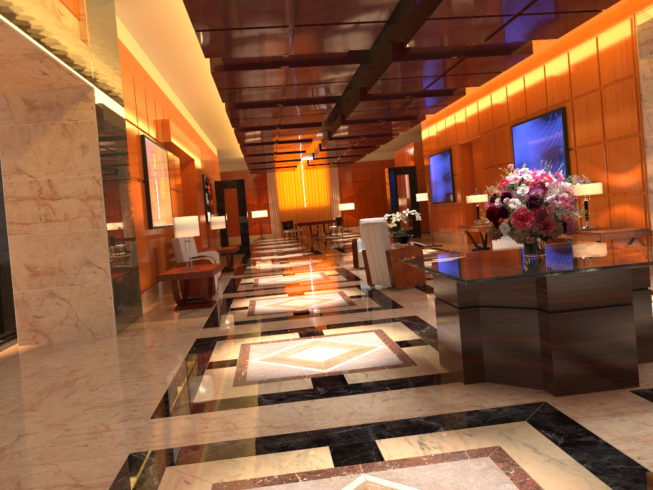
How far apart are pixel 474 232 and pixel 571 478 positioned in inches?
506

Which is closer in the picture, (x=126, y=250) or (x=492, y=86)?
(x=126, y=250)

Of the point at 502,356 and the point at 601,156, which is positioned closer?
the point at 502,356

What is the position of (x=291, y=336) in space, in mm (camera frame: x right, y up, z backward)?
(-336, -1105, -5469)

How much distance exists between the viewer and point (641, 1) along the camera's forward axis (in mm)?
7435

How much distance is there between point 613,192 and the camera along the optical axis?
27.3 feet

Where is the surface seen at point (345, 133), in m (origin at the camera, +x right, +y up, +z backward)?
(0.52, 2.46, -15.67)

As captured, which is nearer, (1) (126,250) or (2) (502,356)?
(2) (502,356)

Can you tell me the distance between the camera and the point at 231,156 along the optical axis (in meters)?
27.1

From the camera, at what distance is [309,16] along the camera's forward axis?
6.09m

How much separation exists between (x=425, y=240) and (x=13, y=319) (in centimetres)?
1298

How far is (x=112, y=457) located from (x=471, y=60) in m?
7.53

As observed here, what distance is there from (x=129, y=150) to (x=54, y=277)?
2.30 metres

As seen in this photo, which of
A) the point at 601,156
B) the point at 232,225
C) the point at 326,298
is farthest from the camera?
the point at 232,225

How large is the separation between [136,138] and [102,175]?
2.23 metres

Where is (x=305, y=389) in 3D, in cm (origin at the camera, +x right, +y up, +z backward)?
(-14, -112, -379)

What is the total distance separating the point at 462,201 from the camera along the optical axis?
14817 mm

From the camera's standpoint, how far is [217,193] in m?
18.9

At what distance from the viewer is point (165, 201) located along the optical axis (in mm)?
9987

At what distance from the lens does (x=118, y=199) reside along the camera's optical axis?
683 cm

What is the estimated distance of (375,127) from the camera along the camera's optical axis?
1492 centimetres

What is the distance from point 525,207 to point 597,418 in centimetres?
138

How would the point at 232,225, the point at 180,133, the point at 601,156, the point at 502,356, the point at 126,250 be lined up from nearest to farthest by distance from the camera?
the point at 502,356, the point at 126,250, the point at 601,156, the point at 180,133, the point at 232,225
